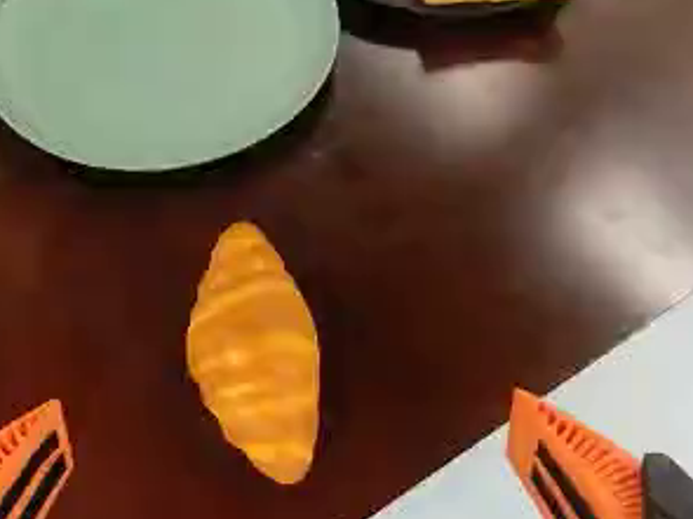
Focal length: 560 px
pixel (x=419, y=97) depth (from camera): 0.409 meters.
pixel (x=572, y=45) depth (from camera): 0.442 meters.
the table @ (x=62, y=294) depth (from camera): 0.318 meters.
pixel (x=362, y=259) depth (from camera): 0.345 meters.
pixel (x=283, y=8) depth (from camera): 0.430 meters.
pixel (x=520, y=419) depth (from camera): 0.178 meters.
